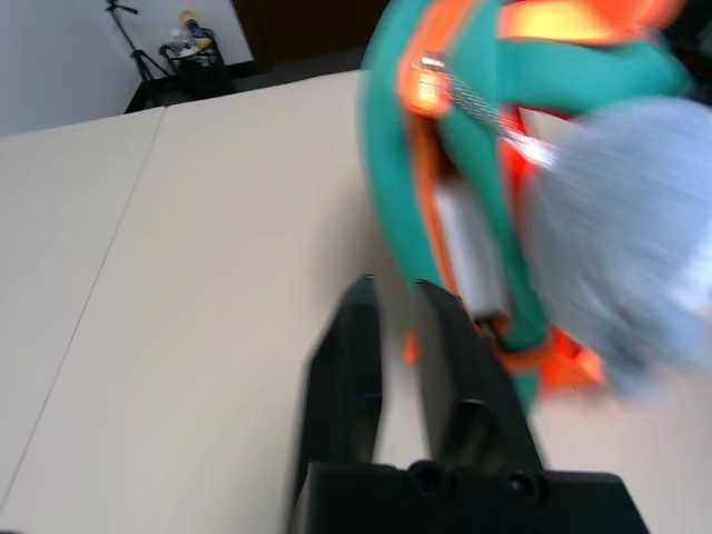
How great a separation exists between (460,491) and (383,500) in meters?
0.01

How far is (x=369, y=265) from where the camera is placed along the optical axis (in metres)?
0.40

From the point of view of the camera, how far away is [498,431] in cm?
7.9

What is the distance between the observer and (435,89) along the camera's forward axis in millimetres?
167

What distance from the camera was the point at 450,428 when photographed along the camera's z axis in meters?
0.09

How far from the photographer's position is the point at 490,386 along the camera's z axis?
0.09 m

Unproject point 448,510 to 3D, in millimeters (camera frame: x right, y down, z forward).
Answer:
(12, 32, 58)

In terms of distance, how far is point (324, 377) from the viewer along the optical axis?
0.285 feet

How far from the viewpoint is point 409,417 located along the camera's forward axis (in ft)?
1.05

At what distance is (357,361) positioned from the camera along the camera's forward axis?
0.09 meters

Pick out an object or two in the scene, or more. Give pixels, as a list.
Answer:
- flat white pencil case [473,249]

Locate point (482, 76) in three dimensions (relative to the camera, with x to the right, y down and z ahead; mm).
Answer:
(47, -73, 165)

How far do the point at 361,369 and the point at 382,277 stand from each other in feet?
1.00
